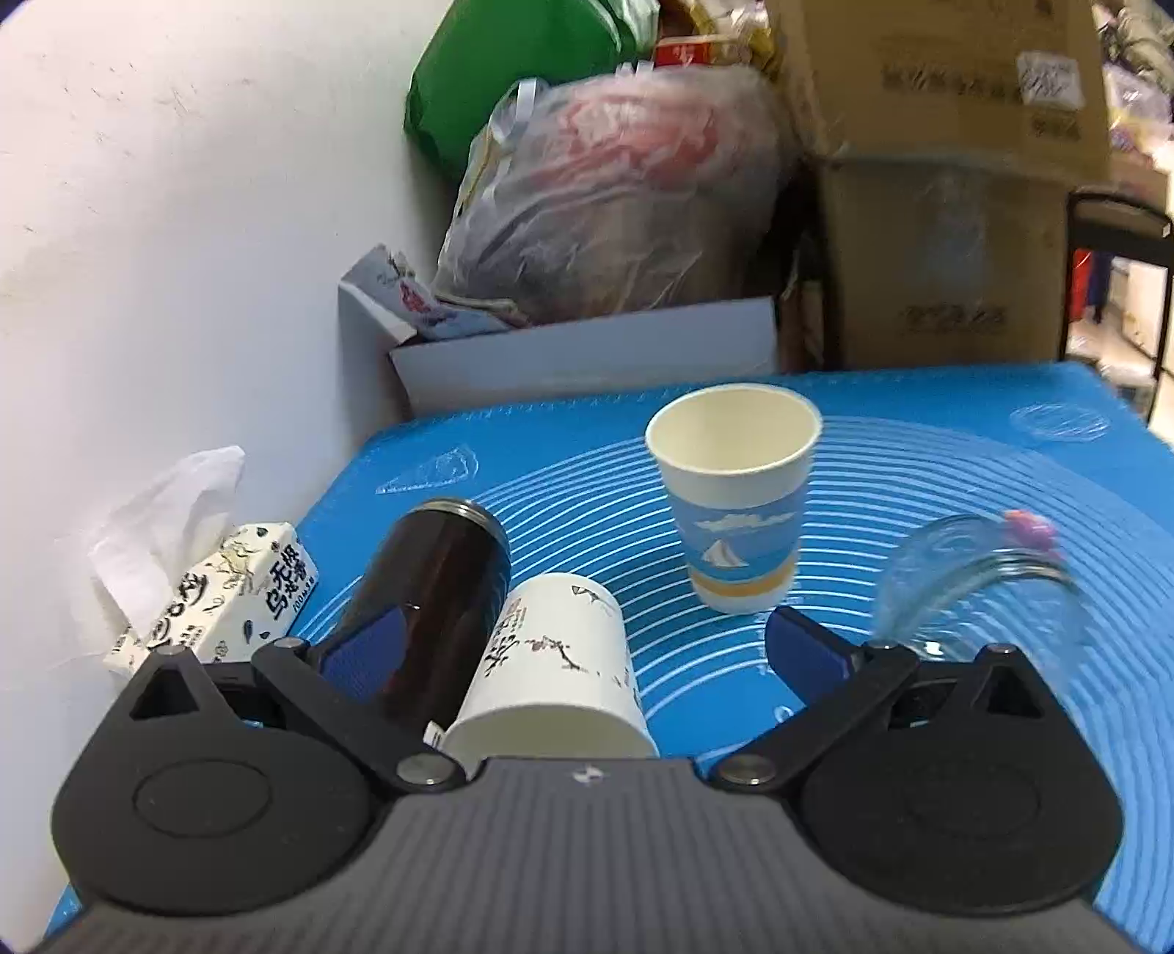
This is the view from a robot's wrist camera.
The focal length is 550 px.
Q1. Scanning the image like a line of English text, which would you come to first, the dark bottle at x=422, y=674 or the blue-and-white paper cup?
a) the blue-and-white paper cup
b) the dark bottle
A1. b)

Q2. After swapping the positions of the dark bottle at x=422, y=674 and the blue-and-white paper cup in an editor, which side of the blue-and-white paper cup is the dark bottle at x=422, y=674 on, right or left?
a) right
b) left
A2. a)

